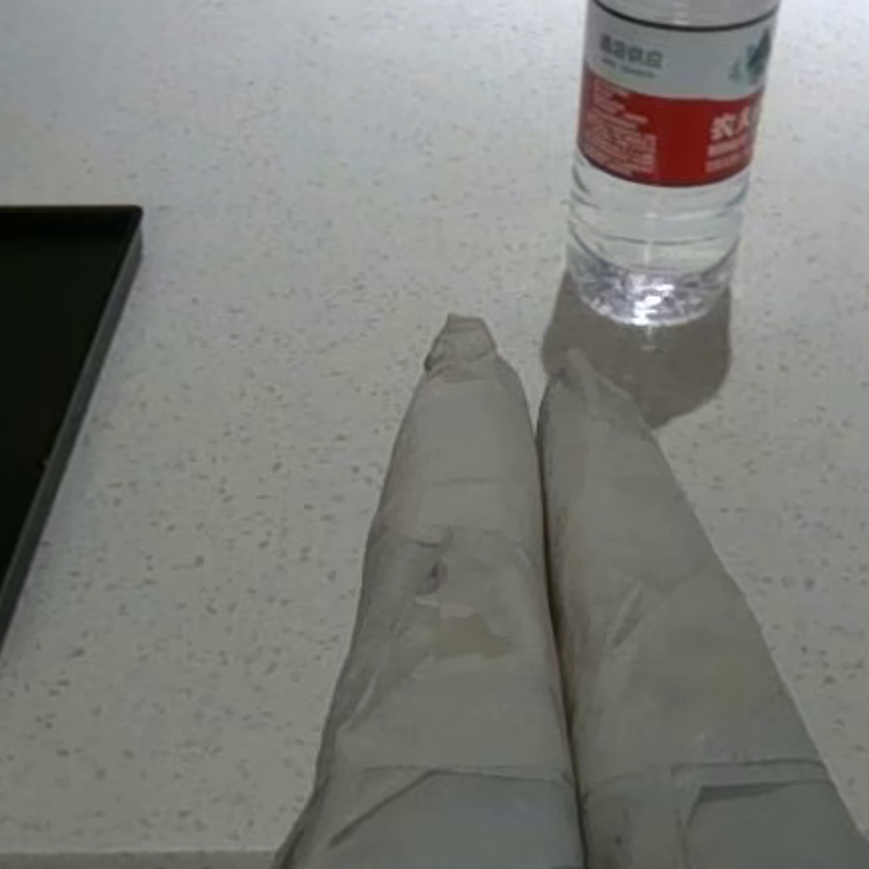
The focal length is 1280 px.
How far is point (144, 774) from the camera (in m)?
0.34
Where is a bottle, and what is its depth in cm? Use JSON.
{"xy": [679, 72], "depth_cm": 40.3}
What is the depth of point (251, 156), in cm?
55.8
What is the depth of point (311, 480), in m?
0.41
